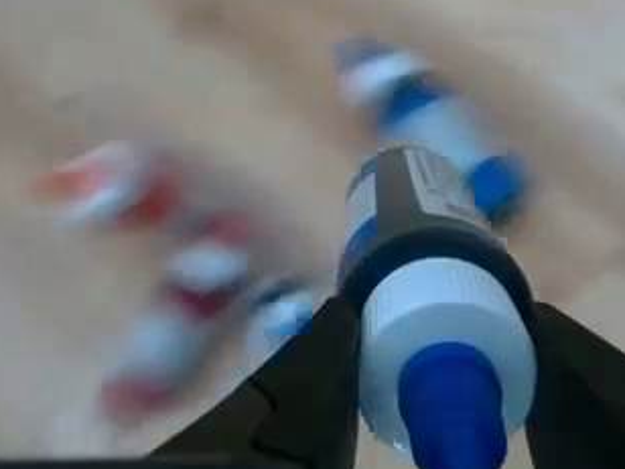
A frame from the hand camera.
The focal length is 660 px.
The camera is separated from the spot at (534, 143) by 12 inches.
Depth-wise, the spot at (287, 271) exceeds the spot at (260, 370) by 11 inches.
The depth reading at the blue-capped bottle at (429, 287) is 4 inches.
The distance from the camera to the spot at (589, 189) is 11 inches.
